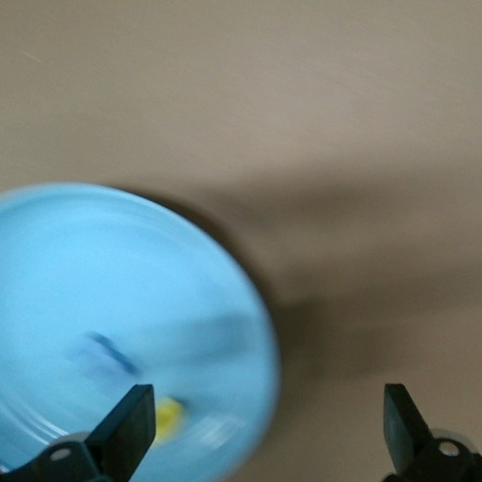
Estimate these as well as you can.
right of the claw: the blue plate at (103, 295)? Write 1 for yes and 0 for no. Answer: 0
Relative to the claw's center line in the wrist camera, how far up or down is the blue plate, in metres? Leave out the unit. Use signs: + is down. Answer: -0.028
How far off is the blue plate from whoever took this picture, in metres? Leave out the unit. Answer: 0.224
